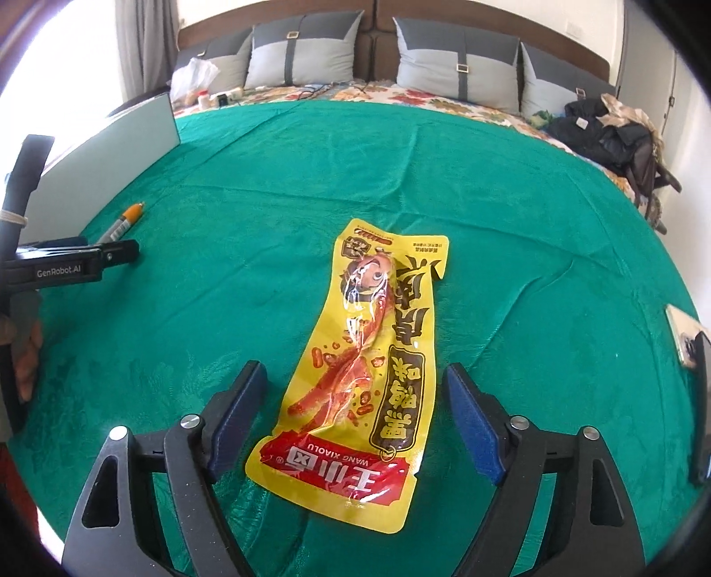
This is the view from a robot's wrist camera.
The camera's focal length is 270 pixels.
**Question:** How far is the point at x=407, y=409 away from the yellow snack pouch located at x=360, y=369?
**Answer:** 0.027 metres.

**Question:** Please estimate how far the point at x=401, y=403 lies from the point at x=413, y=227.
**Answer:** 0.124 metres.

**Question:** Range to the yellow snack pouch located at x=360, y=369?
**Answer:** 0.113 metres.

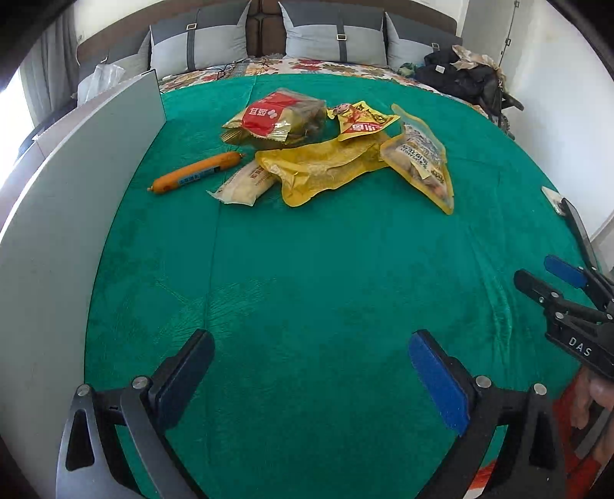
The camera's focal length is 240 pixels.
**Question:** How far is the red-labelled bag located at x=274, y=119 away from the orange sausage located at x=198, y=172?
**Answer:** 0.085 metres.

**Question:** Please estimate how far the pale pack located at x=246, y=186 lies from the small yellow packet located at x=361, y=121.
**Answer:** 0.140 metres.

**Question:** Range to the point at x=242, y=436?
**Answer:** 0.099 metres.

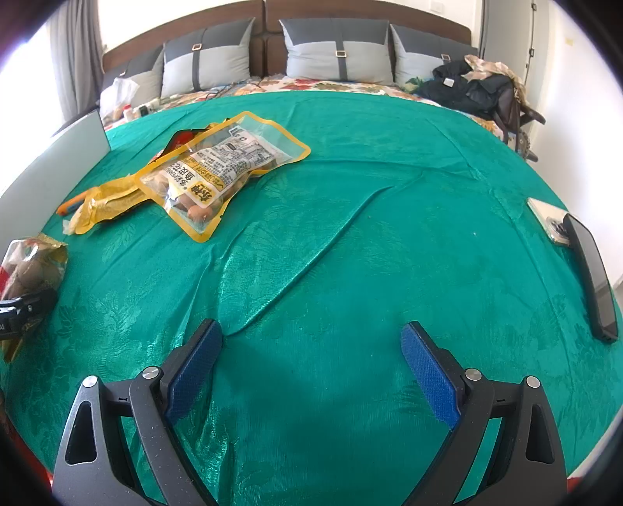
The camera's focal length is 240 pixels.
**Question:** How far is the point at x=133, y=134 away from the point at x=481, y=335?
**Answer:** 0.634 metres.

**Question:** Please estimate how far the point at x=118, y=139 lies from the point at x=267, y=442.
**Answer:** 0.627 metres.

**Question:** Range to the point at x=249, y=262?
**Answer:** 0.146 metres.

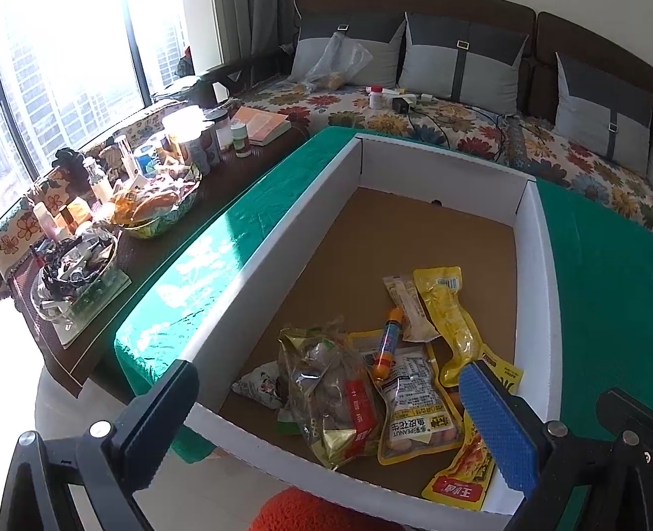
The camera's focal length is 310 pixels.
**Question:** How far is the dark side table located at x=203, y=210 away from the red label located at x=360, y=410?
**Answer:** 0.588 metres.

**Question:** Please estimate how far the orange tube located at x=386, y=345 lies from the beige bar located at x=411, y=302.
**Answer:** 0.072 metres.

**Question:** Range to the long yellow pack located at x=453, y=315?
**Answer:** 0.340 metres.

